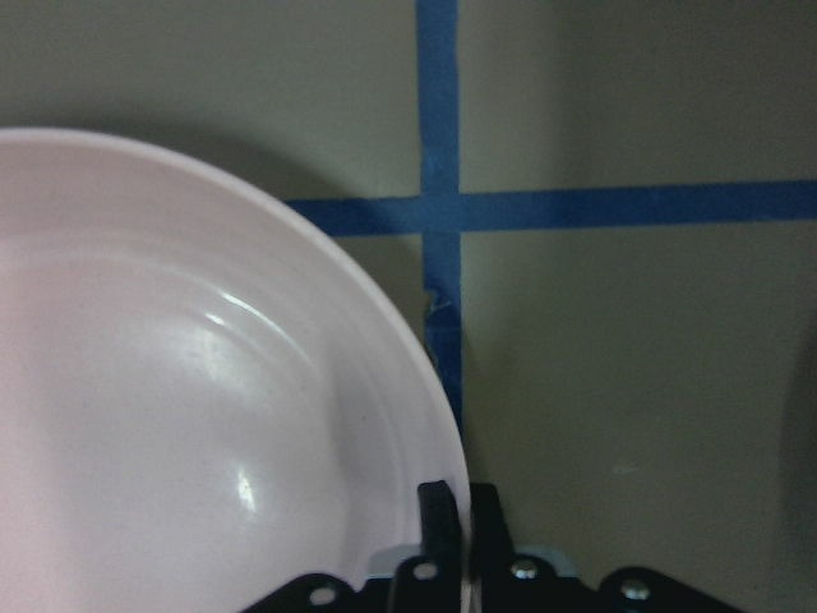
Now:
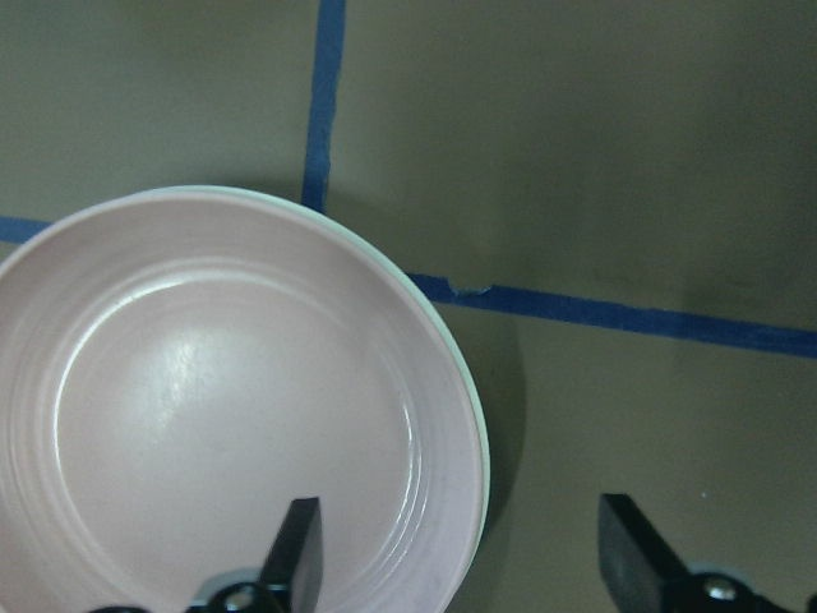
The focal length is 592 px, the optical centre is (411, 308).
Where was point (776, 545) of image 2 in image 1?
out of view
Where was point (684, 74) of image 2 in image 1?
out of view
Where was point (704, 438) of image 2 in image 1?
out of view
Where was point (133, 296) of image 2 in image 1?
out of view
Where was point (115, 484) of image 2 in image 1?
out of view
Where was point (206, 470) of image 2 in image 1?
out of view
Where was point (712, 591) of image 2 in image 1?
on the gripper
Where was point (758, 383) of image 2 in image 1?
out of view
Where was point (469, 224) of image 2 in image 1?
out of view
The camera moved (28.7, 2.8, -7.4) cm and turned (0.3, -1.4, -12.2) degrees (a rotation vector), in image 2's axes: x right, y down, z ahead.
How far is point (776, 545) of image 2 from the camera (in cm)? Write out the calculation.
Same point in image 1: out of view, so can't triangulate
Depth ≈ 23.4 cm
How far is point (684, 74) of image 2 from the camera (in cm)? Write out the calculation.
Same point in image 1: out of view, so can't triangulate
Depth ≈ 20.4 cm
